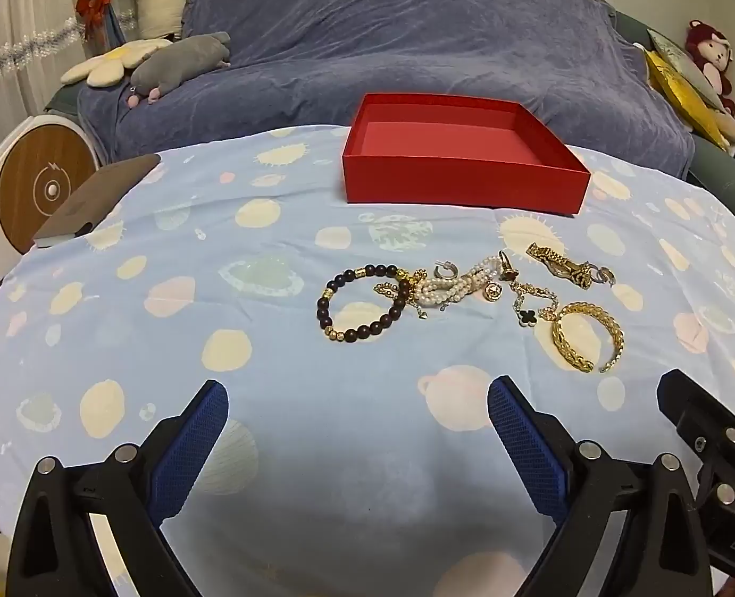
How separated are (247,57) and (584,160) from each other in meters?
1.271

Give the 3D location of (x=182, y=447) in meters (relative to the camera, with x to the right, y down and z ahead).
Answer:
(-0.050, 0.041, 0.072)

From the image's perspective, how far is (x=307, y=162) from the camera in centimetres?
36.1

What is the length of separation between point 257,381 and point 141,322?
11.7 cm

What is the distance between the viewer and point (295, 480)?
145mm

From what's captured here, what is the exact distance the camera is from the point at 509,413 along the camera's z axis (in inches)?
3.67

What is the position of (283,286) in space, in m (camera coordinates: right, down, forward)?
(-0.060, -0.008, 0.232)

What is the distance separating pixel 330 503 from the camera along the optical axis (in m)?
0.137

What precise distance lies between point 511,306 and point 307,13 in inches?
53.32

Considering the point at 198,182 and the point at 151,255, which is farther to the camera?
the point at 198,182

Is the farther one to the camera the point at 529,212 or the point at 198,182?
the point at 198,182

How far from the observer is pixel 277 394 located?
17.7 cm

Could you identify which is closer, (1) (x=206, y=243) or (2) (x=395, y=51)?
(1) (x=206, y=243)

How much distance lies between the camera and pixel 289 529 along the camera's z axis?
0.128 metres

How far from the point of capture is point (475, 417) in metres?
0.164

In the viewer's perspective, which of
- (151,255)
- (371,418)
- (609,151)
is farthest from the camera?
(609,151)

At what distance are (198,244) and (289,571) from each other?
0.266 meters

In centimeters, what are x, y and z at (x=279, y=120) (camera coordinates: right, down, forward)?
(-24.1, -49.1, 79.3)

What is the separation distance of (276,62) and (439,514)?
1.273 m

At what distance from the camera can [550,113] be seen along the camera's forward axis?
2.343ft

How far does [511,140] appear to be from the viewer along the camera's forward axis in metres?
0.402

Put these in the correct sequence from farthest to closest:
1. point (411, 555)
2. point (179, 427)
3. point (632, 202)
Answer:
point (632, 202) → point (411, 555) → point (179, 427)

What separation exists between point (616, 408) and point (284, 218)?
30.3 centimetres
